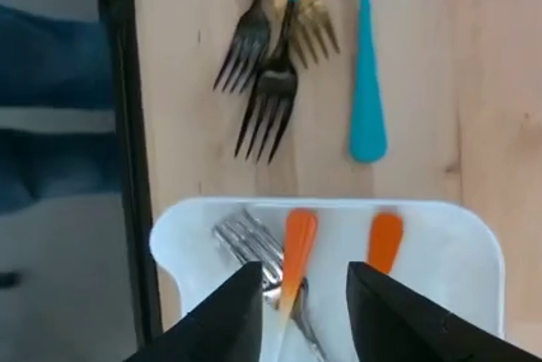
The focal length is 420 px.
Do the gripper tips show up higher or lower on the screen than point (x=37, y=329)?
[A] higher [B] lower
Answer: A
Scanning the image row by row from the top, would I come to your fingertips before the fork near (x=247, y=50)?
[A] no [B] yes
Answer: A
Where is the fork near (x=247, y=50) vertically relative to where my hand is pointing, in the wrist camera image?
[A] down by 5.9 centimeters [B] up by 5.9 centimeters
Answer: B
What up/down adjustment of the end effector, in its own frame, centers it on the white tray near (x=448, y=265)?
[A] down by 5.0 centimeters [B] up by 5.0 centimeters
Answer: A
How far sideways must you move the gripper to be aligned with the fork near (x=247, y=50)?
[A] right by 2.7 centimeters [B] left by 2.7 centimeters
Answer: B
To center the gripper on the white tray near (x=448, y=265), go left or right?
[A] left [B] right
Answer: B
